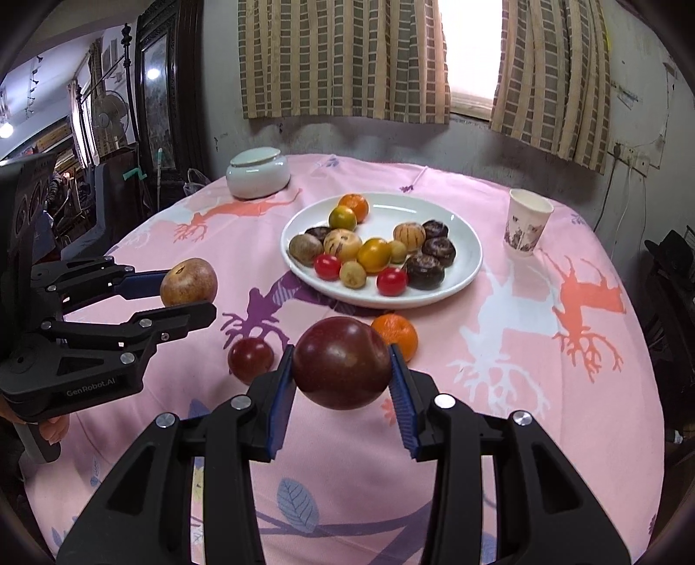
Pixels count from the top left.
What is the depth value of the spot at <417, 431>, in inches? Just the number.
2.6
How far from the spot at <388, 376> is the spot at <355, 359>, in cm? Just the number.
1.8
